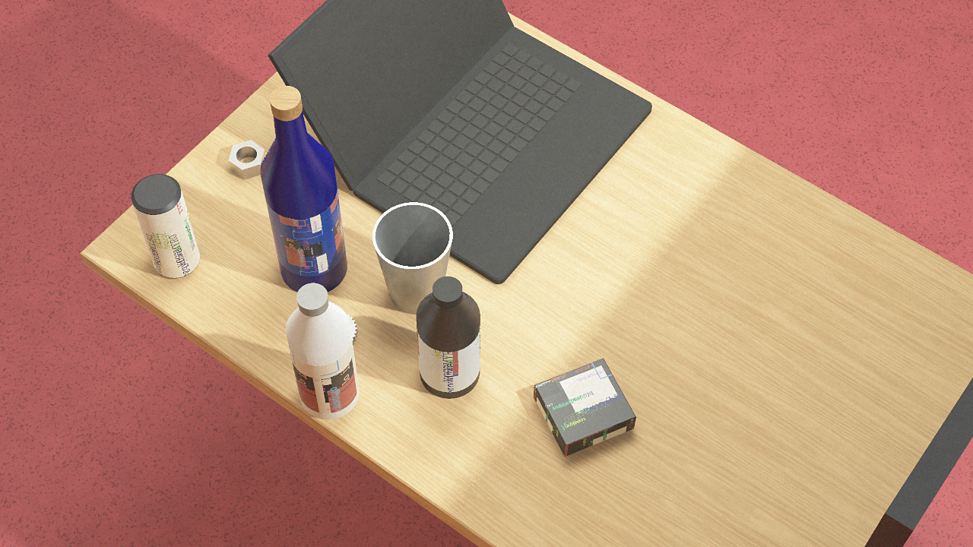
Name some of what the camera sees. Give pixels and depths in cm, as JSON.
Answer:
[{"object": "bottle", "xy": [448, 339], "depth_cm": 145.9}, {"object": "laptop", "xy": [456, 117], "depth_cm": 175.1}]

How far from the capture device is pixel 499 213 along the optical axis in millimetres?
1677

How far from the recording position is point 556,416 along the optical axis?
1.519 m

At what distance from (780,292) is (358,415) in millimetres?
493

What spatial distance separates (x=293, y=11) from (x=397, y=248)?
4.012ft

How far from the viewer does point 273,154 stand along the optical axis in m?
1.456

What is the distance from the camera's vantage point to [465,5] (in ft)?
5.803

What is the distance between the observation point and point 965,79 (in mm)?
2631

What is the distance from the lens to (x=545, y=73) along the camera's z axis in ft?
5.870

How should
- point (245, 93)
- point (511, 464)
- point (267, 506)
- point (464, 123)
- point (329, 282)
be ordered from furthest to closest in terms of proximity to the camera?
point (245, 93), point (267, 506), point (464, 123), point (329, 282), point (511, 464)

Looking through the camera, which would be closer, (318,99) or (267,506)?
(318,99)

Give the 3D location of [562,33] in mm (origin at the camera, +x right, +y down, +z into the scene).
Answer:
(141, -443, 2682)

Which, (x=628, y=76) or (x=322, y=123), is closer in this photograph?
(x=322, y=123)

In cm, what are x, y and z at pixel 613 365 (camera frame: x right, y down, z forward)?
(13.8, 10.0, 158.5)

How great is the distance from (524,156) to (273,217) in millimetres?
342

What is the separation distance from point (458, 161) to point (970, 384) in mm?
856

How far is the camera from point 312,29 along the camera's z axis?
1614 millimetres

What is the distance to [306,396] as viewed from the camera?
1516mm
